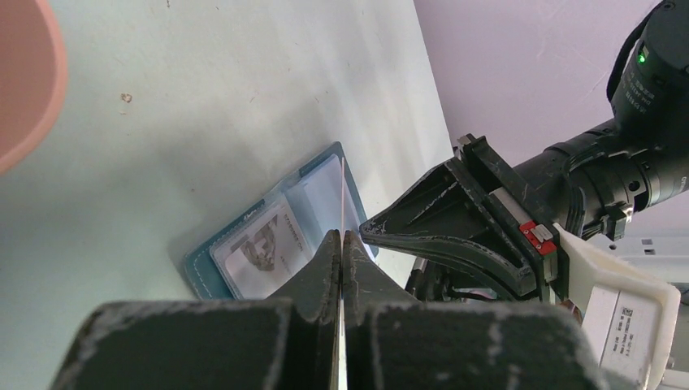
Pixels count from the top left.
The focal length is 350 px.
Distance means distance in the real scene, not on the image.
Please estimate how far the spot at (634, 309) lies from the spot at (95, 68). My estimate is 23.6 cm.
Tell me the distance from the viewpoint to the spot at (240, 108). Maybe 19.4 cm.
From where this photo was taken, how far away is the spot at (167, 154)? The depth is 15.3 cm.
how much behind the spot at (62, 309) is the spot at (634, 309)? The spot at (634, 309) is farther by 3.0 cm.
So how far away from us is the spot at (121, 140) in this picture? Close to 13.7 cm.
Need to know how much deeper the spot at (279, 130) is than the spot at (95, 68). Around 9.0 cm, I think.
